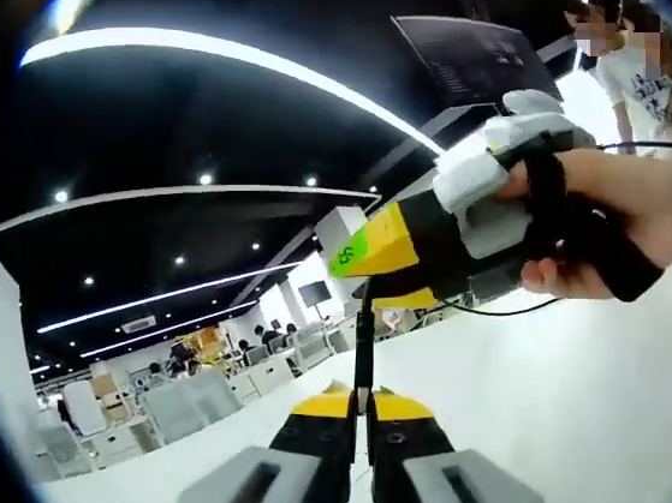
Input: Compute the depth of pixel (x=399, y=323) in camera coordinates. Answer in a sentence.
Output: The z-distance from the camera to pixel (x=399, y=323) is 3.54m.
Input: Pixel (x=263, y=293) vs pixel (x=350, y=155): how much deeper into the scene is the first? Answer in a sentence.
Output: Depth-wise, pixel (x=263, y=293) exceeds pixel (x=350, y=155) by 2.56m.
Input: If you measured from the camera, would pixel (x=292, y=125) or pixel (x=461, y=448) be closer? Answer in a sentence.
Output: In the depth comparison of pixel (x=292, y=125) and pixel (x=461, y=448), the closer one is pixel (x=461, y=448).
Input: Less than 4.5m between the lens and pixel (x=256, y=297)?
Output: no
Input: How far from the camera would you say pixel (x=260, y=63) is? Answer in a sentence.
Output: Pixel (x=260, y=63) lies at roughly 1.31m from the camera.
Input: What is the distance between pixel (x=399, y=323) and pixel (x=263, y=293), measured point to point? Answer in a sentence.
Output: The Euclidean distance from pixel (x=399, y=323) to pixel (x=263, y=293) measures 3.85m.
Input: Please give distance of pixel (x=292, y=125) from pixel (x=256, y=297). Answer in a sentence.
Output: The Euclidean distance from pixel (x=292, y=125) to pixel (x=256, y=297) measures 4.45m.
